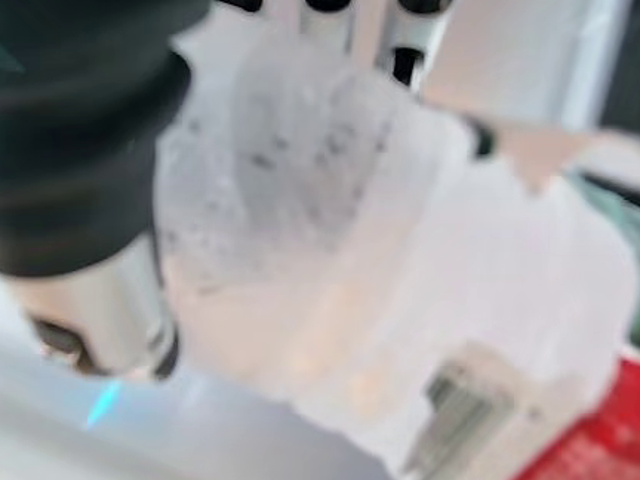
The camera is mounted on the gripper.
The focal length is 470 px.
Could you figure out which of the surface at (60, 171) and the surface at (82, 372) is farther away?
A: the surface at (60, 171) B: the surface at (82, 372)
Answer: B: the surface at (82, 372)
What's the camera's distance to the surface at (307, 301)?
A: 94 mm B: 29 mm C: 52 mm
Answer: A: 94 mm
How much distance separates the camera from the surface at (425, 273)?
A: 96 mm B: 287 mm C: 166 mm D: 498 mm
Answer: A: 96 mm
